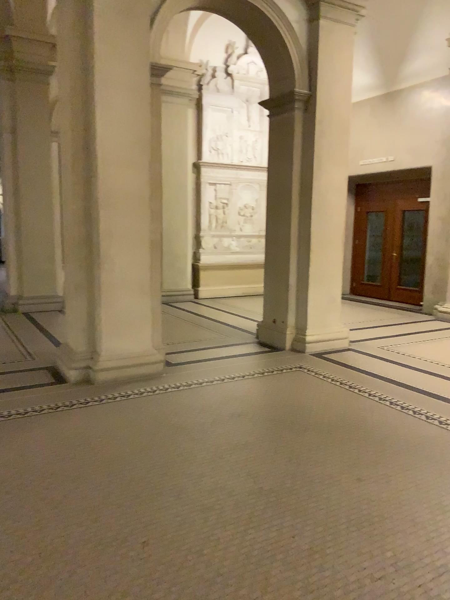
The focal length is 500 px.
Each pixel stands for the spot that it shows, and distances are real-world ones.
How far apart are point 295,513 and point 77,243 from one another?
11.0 feet

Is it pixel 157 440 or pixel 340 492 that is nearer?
pixel 340 492

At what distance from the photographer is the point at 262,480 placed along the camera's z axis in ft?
9.97

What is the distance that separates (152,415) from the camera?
4.08m

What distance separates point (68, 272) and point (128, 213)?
2.81 feet

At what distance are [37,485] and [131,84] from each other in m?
3.63

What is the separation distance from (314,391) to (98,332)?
2.18m

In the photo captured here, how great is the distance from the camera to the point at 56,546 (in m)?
2.38

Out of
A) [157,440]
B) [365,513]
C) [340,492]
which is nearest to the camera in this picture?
[365,513]

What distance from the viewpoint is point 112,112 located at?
472cm

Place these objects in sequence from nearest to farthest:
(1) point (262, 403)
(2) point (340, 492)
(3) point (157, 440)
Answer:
(2) point (340, 492) < (3) point (157, 440) < (1) point (262, 403)

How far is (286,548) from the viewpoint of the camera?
2.40m

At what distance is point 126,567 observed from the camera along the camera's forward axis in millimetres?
2234

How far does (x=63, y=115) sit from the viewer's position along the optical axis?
4762 millimetres

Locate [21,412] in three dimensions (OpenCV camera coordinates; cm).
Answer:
(-166, 98, 409)

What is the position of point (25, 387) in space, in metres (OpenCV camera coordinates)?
(-1.84, 0.87, 4.64)

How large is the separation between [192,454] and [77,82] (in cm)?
357

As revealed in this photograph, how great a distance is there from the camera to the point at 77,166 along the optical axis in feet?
15.9

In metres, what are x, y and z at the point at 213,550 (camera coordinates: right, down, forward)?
(-0.05, 1.22, 2.37)

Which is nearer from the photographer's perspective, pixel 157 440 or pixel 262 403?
pixel 157 440

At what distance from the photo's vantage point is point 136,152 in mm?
4836

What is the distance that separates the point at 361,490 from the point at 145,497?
1260mm
